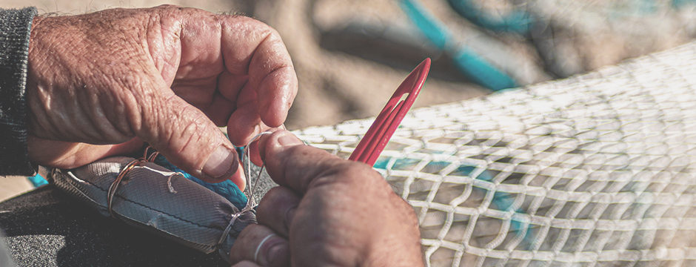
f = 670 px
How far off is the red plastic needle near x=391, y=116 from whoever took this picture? 32.8 cm.
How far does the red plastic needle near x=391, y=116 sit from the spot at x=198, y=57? 13.8 cm.
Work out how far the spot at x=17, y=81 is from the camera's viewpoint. 31.5 cm.
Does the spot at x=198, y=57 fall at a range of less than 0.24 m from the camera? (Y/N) N.
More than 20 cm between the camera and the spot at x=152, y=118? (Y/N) Y.
